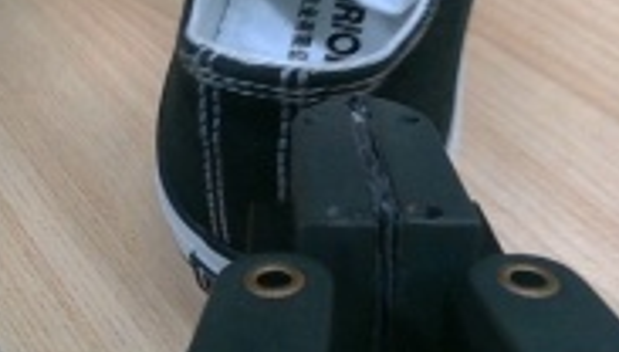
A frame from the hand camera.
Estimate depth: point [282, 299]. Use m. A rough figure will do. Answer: 0.07
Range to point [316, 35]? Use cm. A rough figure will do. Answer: 13
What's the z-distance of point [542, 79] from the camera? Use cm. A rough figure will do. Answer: 21
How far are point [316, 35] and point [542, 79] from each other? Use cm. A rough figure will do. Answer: 10
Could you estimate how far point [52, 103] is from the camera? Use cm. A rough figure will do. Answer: 21
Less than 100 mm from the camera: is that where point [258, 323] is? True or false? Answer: True.
